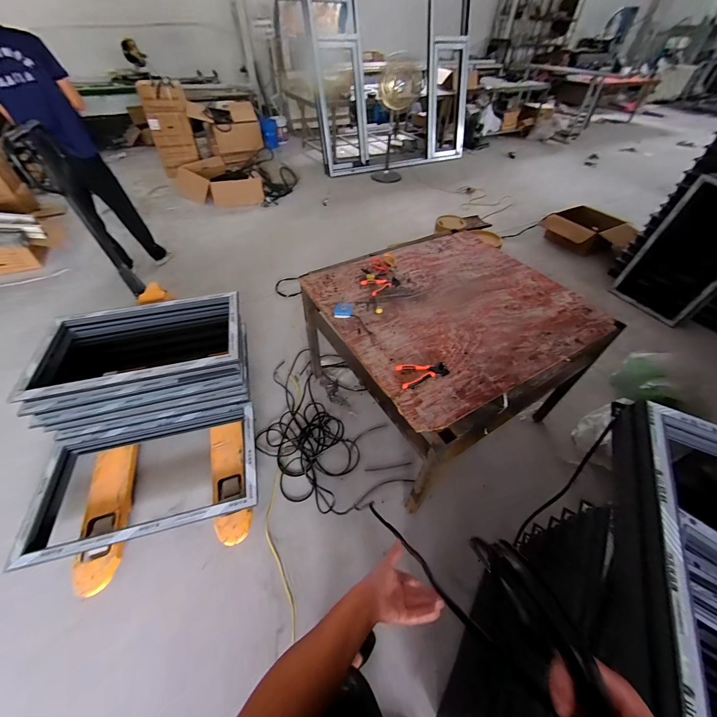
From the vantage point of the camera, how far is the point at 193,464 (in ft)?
5.125

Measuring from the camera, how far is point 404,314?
1.239m

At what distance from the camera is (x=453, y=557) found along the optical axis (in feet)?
4.460

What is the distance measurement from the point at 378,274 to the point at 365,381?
0.521m

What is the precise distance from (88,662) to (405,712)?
1.133m

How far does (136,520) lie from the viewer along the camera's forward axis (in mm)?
1381

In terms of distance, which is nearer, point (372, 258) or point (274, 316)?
point (372, 258)

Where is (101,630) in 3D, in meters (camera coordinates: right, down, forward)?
(-0.962, 1.017, 1.145)

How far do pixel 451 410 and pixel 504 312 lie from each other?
1.884ft

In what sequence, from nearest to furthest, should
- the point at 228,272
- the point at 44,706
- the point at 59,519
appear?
the point at 44,706 → the point at 59,519 → the point at 228,272

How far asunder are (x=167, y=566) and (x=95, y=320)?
4.267 feet

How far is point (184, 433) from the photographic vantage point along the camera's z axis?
1.646m

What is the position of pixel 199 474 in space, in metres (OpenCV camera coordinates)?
(-0.799, 0.582, 1.538)

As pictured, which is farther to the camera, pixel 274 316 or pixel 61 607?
pixel 274 316

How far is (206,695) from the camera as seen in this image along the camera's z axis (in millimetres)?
1114

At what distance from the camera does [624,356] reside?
1959mm

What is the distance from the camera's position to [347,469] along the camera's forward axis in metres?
1.566

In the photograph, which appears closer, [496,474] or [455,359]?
[455,359]

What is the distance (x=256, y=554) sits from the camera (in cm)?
133.9

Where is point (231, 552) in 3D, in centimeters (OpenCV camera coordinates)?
(-56.2, 86.3, 135.9)

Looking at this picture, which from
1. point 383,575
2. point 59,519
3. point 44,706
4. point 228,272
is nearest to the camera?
point 383,575

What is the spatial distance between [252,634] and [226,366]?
1.114 meters

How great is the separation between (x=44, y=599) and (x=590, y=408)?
2.699 m
